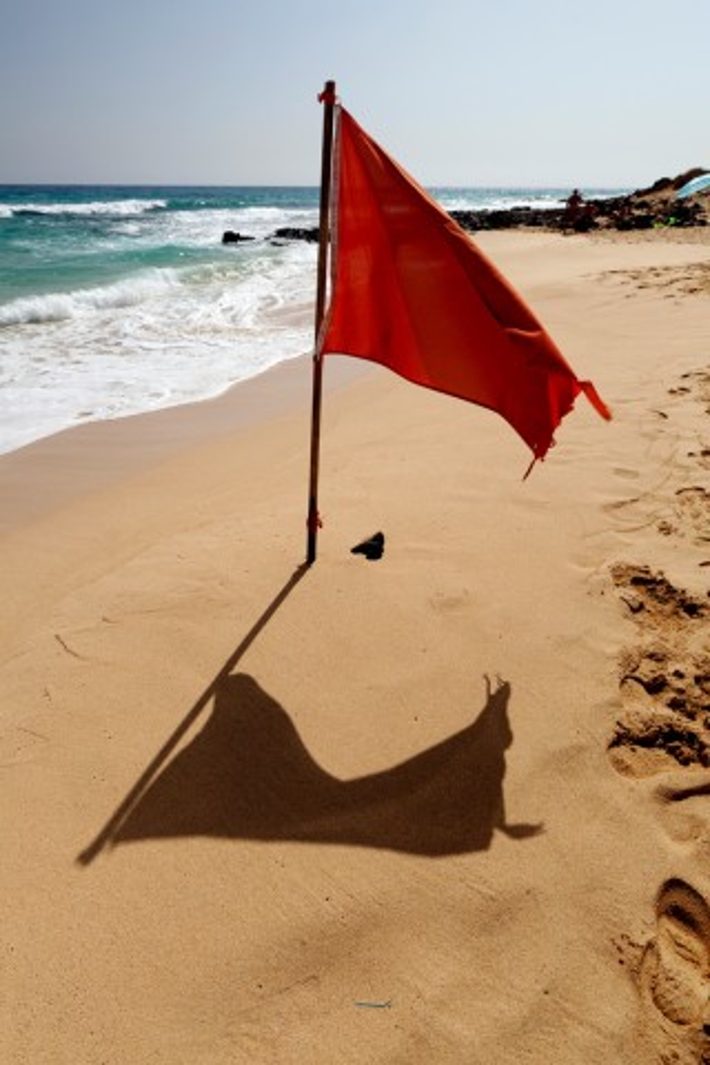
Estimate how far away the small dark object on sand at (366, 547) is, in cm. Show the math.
Opposite edges: (352, 554), (384, 534)
Real span ≈ 21.6 cm
Span in pixels = √((384 - 352)² + (554 - 534)²) = 38 px
Focal length ≈ 640 px
Depth = focal length · real span / span in pixels = 640 · 21.6 / 38 = 363.8 cm
